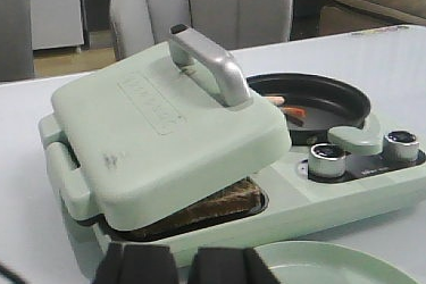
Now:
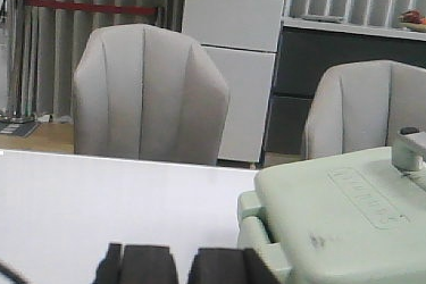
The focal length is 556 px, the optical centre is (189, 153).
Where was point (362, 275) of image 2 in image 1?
[150, 185]
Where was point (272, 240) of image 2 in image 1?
[76, 165]
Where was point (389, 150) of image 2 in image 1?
[167, 47]
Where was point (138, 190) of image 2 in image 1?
out of view
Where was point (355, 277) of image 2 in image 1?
[143, 189]
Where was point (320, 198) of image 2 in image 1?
[112, 112]
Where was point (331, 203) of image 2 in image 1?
[121, 116]
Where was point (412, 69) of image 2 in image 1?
out of view
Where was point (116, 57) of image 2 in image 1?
out of view
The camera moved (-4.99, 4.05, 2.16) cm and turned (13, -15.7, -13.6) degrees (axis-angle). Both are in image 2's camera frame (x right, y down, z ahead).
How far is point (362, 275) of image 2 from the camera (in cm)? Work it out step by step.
In image 1: (150, 185)
Lens distortion: small
With the camera's turn undone = (150, 185) rotated by (-13, 15.7, 13.6) degrees = (282, 325)
Parallax in x = 282 − 362 = -80 px
Pixels from centre = 282 − 189 = 93 px
Depth = (focal length × move right − pixels from centre × move ahead) ÷ parallax = (556 × (-4.99) − 93 × 2.16) ÷ (-80) = (-2774.44 − 200.88) ÷ (-80) = -2975.32 ÷ (-80) = 37.2 cm
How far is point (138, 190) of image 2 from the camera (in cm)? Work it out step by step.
In image 1: out of view, so can't triangulate
Estimated depth ≈ 78.9 cm
